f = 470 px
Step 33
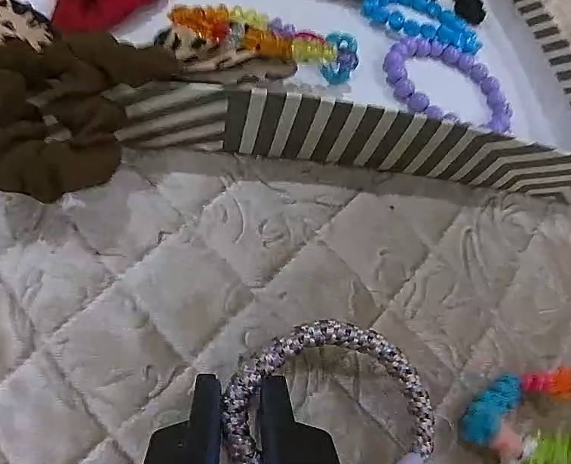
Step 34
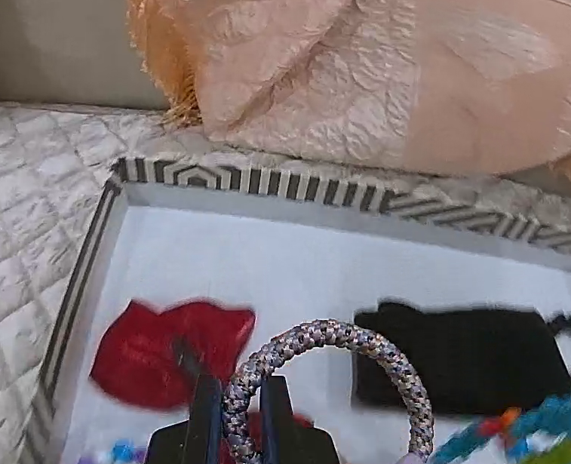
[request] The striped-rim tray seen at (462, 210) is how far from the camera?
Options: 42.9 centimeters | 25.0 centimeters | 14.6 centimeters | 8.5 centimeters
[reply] 25.0 centimeters
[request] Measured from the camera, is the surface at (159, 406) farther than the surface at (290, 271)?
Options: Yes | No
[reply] No
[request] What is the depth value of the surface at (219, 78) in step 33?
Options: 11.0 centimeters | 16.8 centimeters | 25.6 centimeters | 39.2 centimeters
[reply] 16.8 centimeters
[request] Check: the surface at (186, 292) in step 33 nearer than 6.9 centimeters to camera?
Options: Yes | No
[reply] No
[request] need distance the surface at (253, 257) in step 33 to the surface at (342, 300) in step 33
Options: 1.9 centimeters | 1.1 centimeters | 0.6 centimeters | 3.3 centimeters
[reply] 3.3 centimeters
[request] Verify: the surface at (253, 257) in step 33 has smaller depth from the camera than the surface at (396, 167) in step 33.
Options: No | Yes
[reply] Yes
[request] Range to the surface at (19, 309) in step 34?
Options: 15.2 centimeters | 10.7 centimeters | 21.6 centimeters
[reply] 21.6 centimeters
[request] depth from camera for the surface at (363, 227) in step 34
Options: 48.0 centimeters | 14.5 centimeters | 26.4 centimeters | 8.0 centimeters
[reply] 26.4 centimeters
